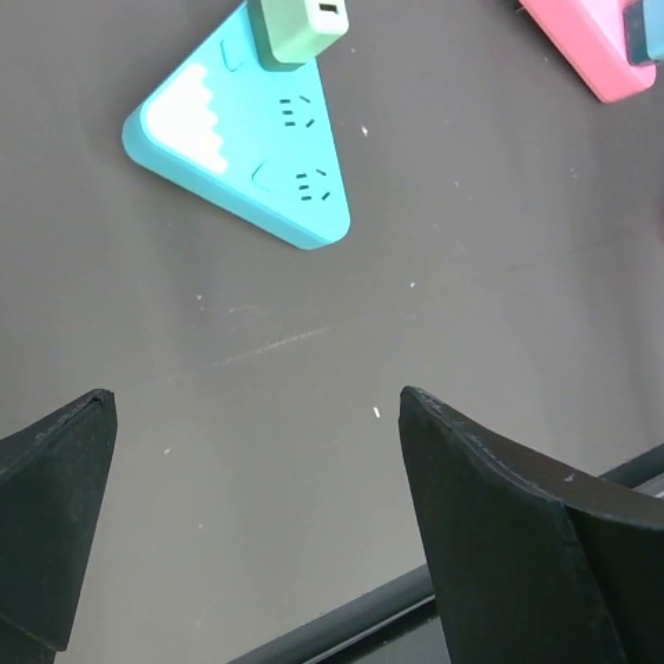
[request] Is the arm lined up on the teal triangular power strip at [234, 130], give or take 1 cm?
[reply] no
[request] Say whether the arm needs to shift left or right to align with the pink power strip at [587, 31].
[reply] right
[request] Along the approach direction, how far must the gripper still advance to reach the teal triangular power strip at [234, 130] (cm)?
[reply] 18.1 cm
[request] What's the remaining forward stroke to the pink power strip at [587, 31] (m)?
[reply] 0.312 m
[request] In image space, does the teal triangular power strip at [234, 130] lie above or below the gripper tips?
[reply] above
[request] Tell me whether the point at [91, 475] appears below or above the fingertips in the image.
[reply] below
